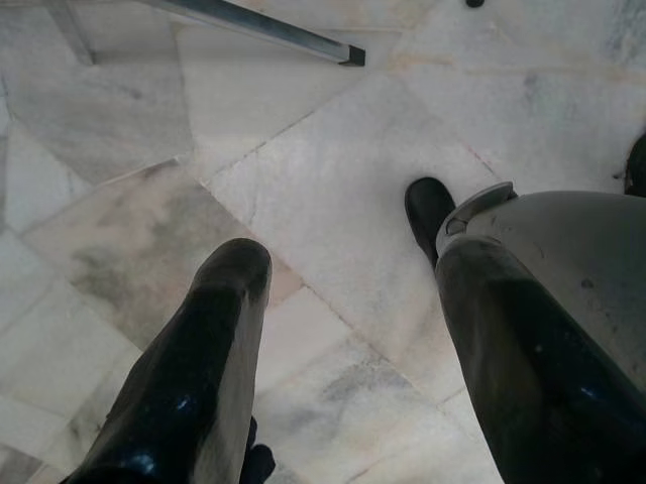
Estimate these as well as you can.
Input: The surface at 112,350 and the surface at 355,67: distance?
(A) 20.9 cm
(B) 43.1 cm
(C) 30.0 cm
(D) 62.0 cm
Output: D
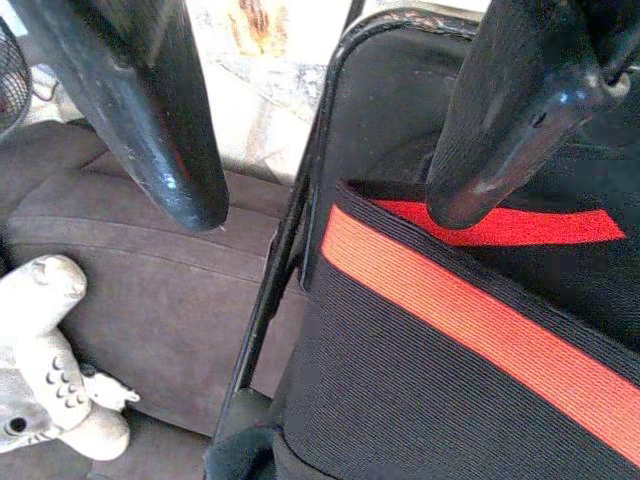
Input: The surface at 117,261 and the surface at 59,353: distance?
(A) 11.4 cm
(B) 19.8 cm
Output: B
